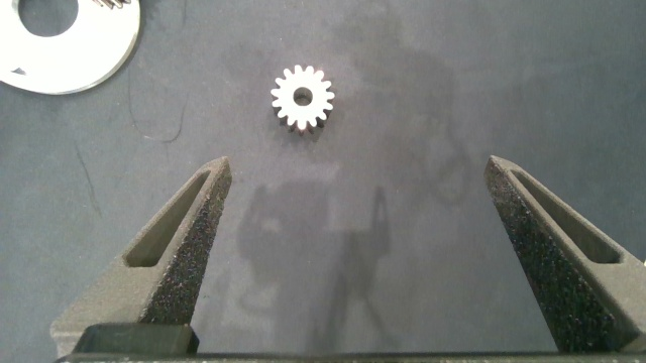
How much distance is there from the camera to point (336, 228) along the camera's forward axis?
292 millimetres

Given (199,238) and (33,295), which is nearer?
(199,238)

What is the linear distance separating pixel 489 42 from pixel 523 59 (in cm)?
3.7

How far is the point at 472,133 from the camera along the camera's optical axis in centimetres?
30.4

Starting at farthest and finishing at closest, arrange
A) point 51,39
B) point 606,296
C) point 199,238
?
point 51,39 > point 199,238 > point 606,296

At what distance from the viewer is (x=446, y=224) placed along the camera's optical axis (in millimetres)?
301

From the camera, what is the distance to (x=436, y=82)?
0.30m

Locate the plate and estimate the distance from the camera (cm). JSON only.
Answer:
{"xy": [101, 70], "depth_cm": 26.9}

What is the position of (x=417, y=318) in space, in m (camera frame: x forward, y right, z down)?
(0.298, 0.082, 0.124)

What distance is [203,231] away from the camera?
99 mm

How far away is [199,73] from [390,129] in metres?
0.17

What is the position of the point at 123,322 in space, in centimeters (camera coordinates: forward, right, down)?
(6.4, -4.0, 2.8)

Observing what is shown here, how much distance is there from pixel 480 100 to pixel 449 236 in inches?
5.13

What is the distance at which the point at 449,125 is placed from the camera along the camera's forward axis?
302mm

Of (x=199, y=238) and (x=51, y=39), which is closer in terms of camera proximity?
(x=199, y=238)

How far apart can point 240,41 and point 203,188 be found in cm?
22.3

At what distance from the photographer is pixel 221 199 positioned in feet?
0.39

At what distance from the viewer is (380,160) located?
0.30 m
